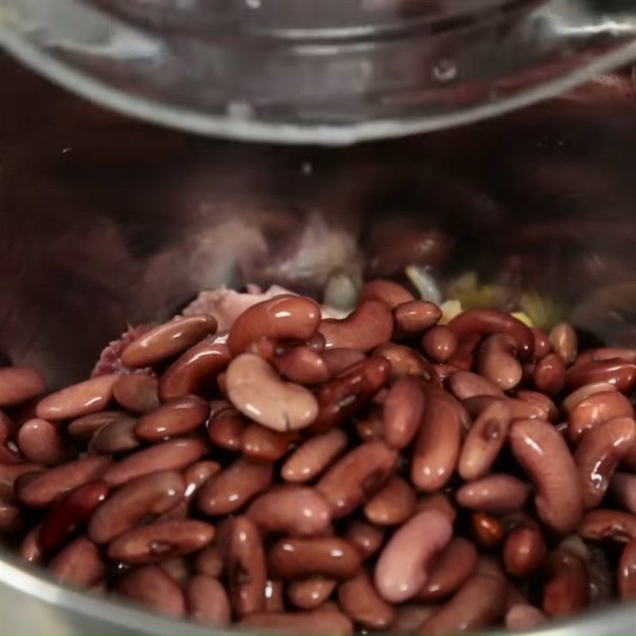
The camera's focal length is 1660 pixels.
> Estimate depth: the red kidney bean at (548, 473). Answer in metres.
approx. 0.244 metres
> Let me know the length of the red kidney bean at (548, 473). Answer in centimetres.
approx. 1.8 centimetres
